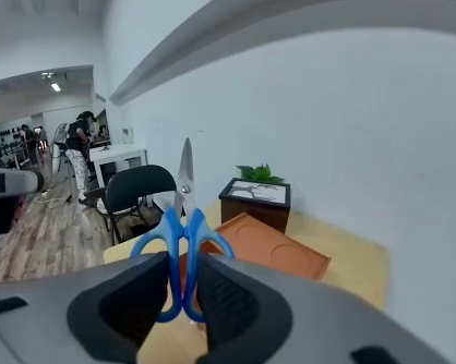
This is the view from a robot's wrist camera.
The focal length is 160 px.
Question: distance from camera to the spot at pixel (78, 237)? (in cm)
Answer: approx. 126.8 centimeters

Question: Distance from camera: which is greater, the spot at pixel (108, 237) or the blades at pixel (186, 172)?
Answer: the spot at pixel (108, 237)

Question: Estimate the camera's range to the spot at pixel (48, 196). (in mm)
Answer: approx. 1884 millimeters

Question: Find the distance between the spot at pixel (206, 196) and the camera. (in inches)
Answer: approx. 42.2 inches

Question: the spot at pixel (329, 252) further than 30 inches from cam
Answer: no

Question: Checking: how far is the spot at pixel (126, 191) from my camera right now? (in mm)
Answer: approx. 862 millimeters

